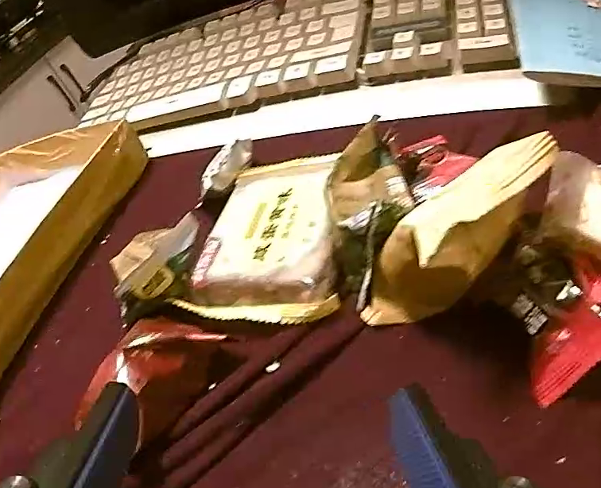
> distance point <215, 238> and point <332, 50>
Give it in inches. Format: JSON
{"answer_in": 7}
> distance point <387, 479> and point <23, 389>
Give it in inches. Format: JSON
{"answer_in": 8}
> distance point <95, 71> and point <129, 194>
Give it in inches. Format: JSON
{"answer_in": 44}
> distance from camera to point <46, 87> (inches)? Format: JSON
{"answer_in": 45}
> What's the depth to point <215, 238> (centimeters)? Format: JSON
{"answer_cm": 24}
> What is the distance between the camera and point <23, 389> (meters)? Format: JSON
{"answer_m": 0.24}
